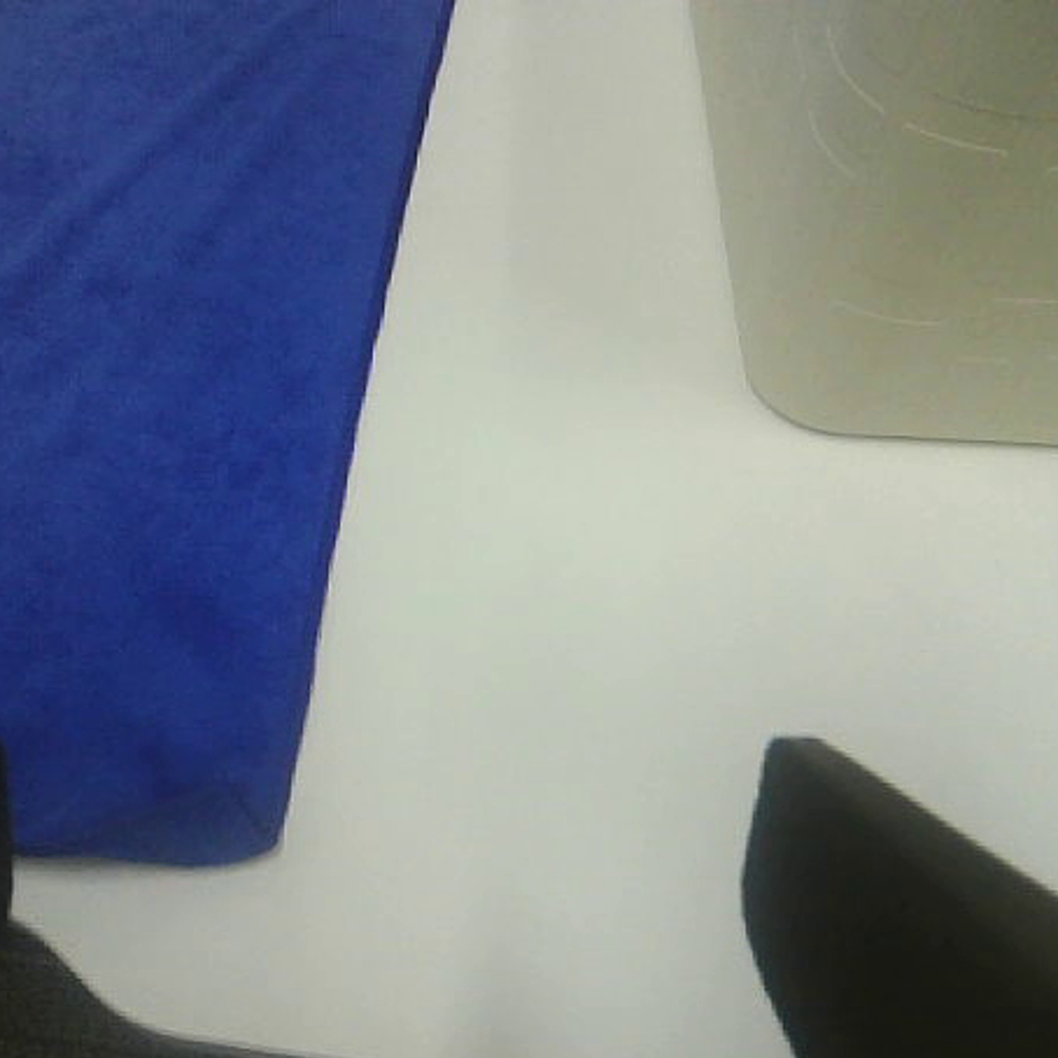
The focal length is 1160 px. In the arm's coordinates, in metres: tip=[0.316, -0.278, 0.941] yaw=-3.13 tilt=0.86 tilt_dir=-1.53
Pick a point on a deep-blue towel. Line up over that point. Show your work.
Deep-blue towel: at (10, 280)
Going straight down, the gripper lands at: (390, 1026)
Gap right in the picture ≈ -0.145 m
Gap up in the picture ≈ 0.268 m
Picture right, in the arm's axes = (cos(yaw), sin(yaw)) = (cos(-3.13), sin(-3.13)) = (-1.000, -0.012)
Picture up, in the arm's axes = (-sin(yaw), cos(yaw)) = (0.012, -1.000)
Move = gap right × picture right + gap up × picture up = -0.145 × (-1.000, -0.012) + 0.268 × (0.012, -1.000) = (0.148, -0.266) m
Target = tip + move = (0.316, -0.278) + (0.148, -0.266) = (0.464, -0.544) m
Length of the move = √(0.148² + (-0.266)²) = 0.304 m
Lined up to begin with (within 0.02 m)? 0.304 ≥ 0.02, so no
